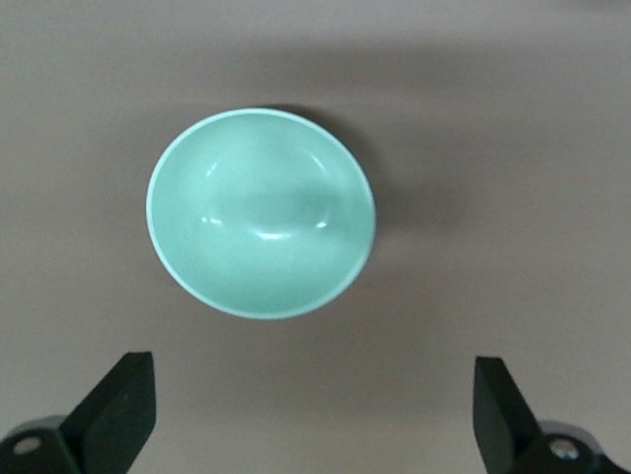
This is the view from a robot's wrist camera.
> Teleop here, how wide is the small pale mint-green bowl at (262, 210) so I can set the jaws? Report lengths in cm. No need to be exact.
14
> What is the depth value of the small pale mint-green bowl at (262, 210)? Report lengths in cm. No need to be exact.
37
